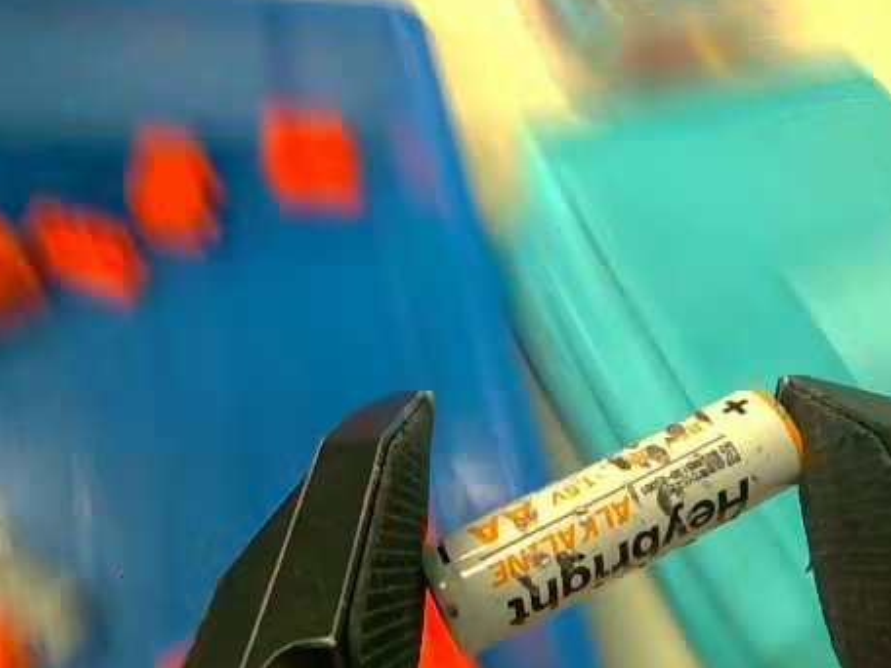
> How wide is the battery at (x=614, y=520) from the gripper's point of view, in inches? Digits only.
0.5
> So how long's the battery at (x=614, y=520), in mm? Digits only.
48
